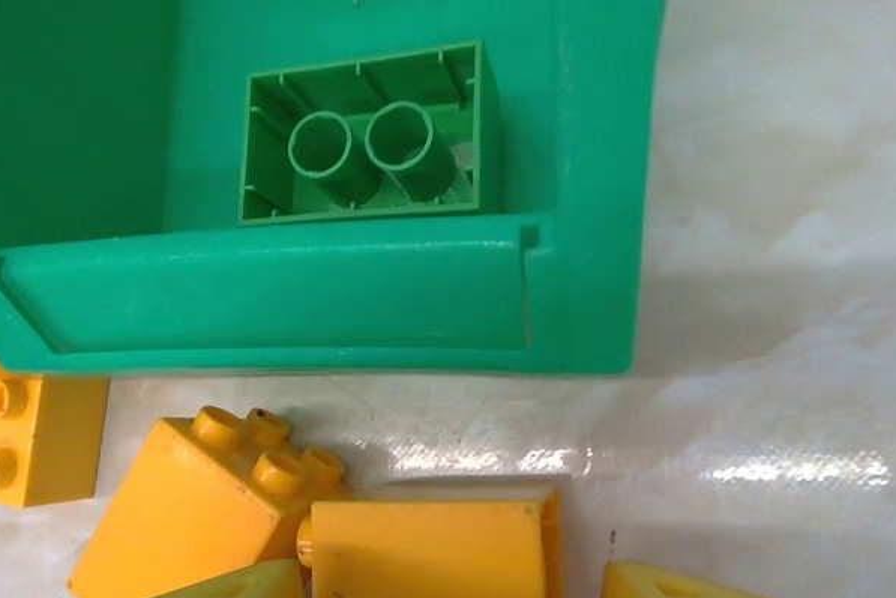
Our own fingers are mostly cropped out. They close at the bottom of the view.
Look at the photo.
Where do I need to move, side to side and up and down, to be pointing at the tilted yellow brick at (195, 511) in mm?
Left: 46 mm, up: 4 mm.

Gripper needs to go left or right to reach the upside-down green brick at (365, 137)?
Left.

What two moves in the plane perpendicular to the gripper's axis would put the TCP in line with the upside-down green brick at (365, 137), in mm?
Left: 16 mm, up: 63 mm.

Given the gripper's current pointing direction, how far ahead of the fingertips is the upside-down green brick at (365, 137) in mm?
49 mm.

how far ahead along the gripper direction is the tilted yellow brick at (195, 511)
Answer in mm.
15 mm.

